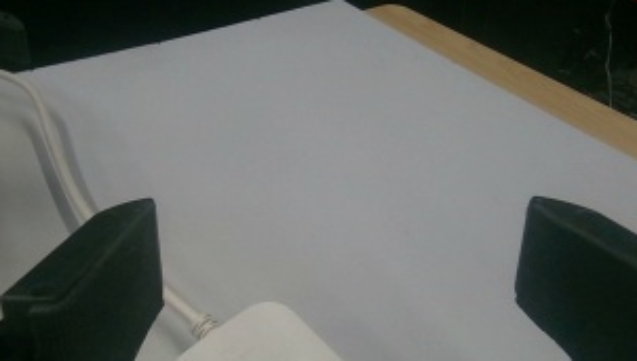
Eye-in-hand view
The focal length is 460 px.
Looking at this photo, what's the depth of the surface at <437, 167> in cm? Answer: 36.0 centimetres.
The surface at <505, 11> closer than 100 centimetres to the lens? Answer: Nope.
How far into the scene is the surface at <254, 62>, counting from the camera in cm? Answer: 47.1 centimetres.
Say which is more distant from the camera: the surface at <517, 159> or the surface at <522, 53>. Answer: The surface at <522, 53>.
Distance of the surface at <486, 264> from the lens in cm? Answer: 29.0 centimetres.
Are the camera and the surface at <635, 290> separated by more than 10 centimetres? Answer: Nope.
